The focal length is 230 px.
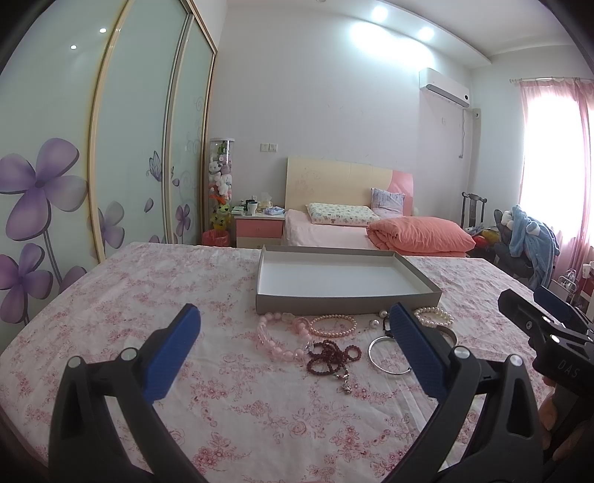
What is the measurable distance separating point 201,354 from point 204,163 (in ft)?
7.624

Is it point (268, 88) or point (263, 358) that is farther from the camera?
point (268, 88)

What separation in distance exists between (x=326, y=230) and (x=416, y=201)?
1538mm

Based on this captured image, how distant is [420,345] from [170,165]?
1.717 meters

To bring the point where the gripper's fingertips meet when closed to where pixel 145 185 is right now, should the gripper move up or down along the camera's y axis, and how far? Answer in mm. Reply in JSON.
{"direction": "up", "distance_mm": 378}

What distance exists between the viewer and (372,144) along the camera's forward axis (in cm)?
230.0

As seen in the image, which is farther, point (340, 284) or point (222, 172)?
point (222, 172)

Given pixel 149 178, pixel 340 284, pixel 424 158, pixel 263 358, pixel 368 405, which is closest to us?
pixel 368 405

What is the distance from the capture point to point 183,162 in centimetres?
164.4

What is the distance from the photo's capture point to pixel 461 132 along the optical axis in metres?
2.315

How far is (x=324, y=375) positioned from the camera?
226 mm

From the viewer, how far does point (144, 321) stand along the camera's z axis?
0.864 feet

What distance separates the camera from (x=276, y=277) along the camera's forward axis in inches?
17.16

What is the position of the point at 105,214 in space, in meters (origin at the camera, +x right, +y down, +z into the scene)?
(-0.883, -0.130, 0.775)

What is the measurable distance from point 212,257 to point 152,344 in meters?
0.456

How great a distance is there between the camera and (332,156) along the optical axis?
2308mm

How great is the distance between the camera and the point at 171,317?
11.33 inches

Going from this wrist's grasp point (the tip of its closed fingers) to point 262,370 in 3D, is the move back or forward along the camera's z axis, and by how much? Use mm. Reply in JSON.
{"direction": "forward", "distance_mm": 96}

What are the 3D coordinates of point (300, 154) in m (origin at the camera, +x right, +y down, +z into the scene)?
(0.042, -0.921, 2.271)

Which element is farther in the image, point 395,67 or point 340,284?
point 395,67

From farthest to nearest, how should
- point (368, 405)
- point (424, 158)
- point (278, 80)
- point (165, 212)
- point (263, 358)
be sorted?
point (424, 158), point (278, 80), point (165, 212), point (263, 358), point (368, 405)

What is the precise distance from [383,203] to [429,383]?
244.4cm

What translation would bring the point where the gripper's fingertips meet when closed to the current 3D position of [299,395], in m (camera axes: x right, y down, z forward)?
(0.004, 0.123, 0.067)

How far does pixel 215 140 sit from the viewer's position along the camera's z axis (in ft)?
6.391

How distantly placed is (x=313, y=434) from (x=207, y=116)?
8.436 ft

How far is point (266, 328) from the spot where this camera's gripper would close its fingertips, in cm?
18.0

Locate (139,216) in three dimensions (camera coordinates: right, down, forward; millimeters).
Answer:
(-924, -150, 1103)
